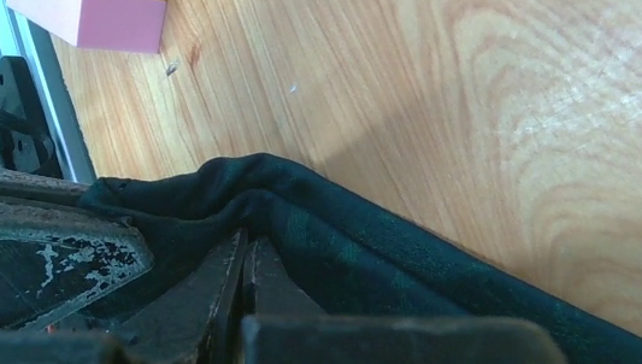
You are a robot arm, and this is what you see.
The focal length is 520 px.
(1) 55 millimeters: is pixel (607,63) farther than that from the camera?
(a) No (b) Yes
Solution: (b) Yes
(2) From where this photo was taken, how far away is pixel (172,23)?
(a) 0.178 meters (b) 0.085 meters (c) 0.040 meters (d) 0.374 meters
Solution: (a) 0.178 meters
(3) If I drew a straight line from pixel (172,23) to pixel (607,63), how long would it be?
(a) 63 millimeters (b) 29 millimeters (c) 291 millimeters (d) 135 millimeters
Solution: (d) 135 millimeters
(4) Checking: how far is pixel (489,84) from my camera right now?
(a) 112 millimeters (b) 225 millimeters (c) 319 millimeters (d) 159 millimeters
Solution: (a) 112 millimeters
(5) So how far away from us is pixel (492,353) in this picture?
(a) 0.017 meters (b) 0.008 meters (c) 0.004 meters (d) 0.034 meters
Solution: (d) 0.034 meters
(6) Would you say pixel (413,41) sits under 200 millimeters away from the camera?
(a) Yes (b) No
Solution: (a) Yes
